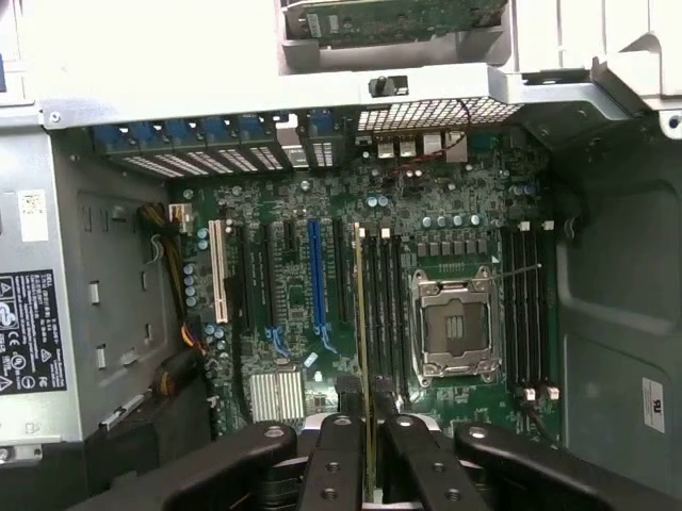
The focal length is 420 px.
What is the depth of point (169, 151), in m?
0.254
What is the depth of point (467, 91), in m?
0.206
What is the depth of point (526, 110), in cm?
28.4
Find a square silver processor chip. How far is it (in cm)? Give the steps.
Position in the image: (455, 313)
Endpoints: (452, 280), (457, 374)
Size in the image = √((457 − 452)² + (374 − 280)²) = 94 px
Real size ≈ 8.1 cm
Depth = focal length × real size / size in the image = 420 × 8.1 / 94 = 36.2 cm
